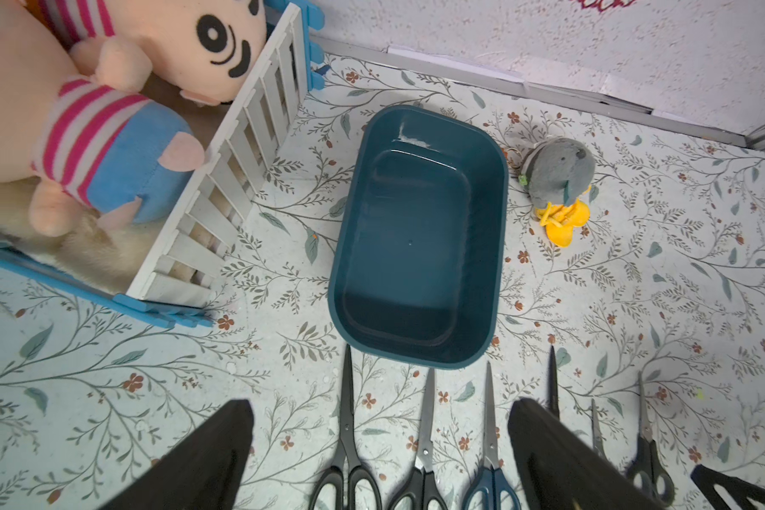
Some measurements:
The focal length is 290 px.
gripper pushed 24 centimetres where it points... still short of the dark blue scissors @ [491, 484]? (yes/no) no
Give me the in-plane correction for aiming the gripper at the dark blue scissors @ [491, 484]. Measure in centimeters. Answer in a sentence. Move the gripper 10.4 centimetres to the right and 25.0 centimetres down.
